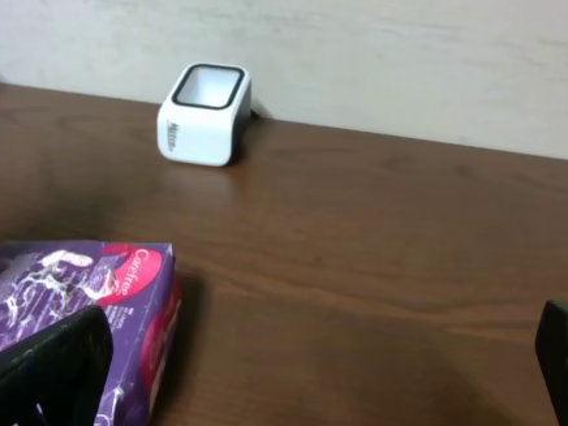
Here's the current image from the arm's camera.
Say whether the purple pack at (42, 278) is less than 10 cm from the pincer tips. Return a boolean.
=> False
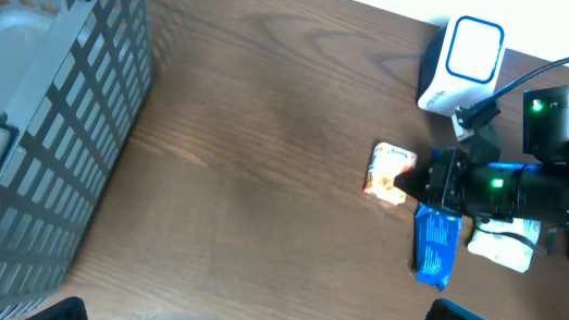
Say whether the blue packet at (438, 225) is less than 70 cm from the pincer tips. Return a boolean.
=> True
